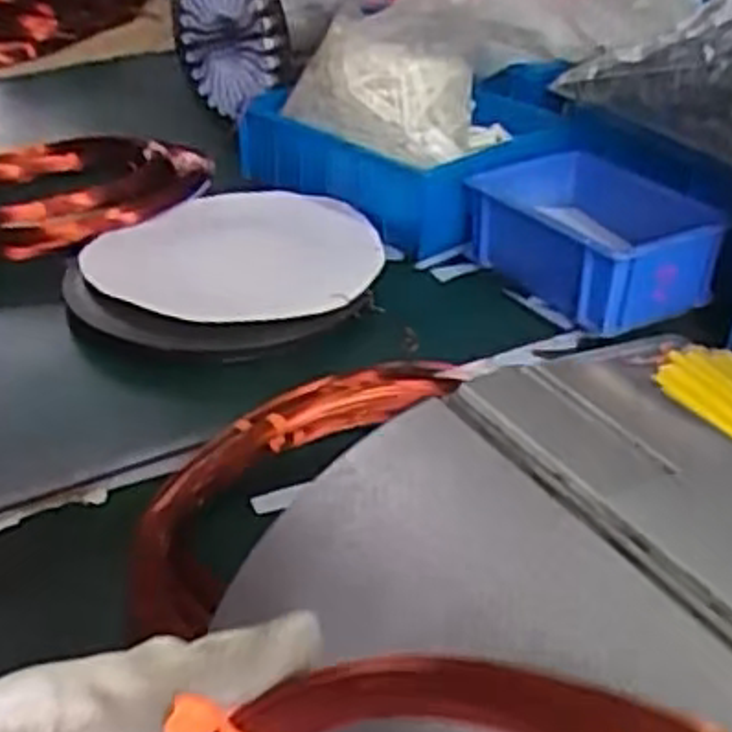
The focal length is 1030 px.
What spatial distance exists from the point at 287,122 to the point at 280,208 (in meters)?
0.059

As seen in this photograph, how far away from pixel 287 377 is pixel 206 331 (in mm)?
62

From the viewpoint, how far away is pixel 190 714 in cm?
15.7

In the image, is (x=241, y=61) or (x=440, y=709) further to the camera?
(x=241, y=61)

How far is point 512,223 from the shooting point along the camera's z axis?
0.655 meters

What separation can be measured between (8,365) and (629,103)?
0.407 metres

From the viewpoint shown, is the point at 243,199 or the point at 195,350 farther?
the point at 243,199

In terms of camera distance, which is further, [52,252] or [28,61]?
[28,61]

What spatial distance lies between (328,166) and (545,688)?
2.081ft

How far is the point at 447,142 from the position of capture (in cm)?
75.0

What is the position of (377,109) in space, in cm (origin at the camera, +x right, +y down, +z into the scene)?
(0.5, -17.0, 73.4)

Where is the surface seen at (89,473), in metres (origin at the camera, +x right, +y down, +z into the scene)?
(-0.137, 0.053, 0.498)

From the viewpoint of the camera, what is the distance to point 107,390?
57.7 centimetres

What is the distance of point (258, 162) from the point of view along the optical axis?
79.2 centimetres

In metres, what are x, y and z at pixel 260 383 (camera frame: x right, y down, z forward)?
(-0.059, 0.011, 0.565)

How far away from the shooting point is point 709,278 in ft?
2.101

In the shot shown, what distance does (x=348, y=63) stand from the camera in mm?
746

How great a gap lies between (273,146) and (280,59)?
108mm

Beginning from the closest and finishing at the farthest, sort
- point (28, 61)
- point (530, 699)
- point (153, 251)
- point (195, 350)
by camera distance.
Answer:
point (530, 699) → point (195, 350) → point (153, 251) → point (28, 61)

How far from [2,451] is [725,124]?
0.436m

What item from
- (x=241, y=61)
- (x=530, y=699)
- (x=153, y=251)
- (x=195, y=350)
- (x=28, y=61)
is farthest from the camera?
(x=28, y=61)

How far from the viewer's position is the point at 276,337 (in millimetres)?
596

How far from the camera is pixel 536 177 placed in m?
0.721
